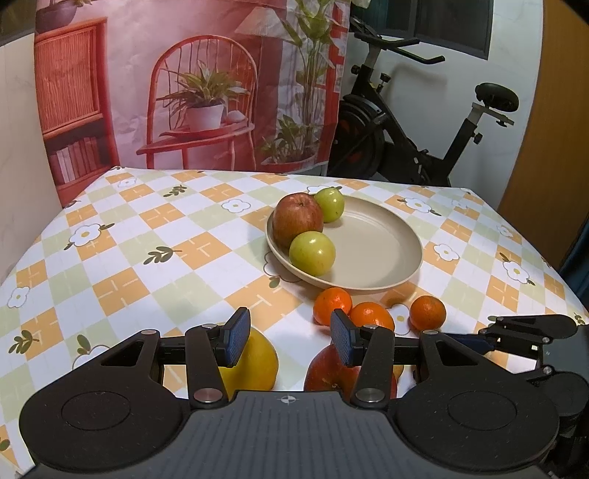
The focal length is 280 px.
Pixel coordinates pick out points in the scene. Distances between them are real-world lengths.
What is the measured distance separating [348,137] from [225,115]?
731 mm

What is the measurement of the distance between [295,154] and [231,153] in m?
0.35

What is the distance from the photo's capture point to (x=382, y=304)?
0.897 feet

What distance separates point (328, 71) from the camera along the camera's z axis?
1061 millimetres

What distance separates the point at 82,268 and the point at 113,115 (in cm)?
56.3

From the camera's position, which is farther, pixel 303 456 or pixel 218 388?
pixel 218 388

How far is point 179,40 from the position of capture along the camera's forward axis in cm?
59.5

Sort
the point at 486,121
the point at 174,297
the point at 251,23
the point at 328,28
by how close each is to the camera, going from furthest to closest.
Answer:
the point at 486,121 → the point at 328,28 → the point at 251,23 → the point at 174,297

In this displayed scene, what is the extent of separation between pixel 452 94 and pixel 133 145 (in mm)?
1459

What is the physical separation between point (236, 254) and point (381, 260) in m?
0.17

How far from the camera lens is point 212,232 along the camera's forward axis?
13.84 inches

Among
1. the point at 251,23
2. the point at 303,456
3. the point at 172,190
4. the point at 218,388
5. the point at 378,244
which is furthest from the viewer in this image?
the point at 251,23

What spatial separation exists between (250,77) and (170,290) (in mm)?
876

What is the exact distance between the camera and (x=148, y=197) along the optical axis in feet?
1.36

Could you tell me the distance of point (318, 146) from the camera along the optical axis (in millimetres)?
1283

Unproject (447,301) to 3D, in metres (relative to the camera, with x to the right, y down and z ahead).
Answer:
(0.185, 0.062, 0.277)

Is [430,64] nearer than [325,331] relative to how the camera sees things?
No

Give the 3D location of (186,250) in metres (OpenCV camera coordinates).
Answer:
(-0.123, 0.002, 0.318)

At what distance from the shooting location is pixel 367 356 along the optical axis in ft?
0.26

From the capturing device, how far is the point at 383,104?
1158 millimetres

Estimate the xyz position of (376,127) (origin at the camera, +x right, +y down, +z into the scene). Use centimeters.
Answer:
(43.0, -59.2, 121.0)

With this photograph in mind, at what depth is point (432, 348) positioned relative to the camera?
3.13 inches

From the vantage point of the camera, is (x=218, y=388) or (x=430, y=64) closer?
(x=218, y=388)
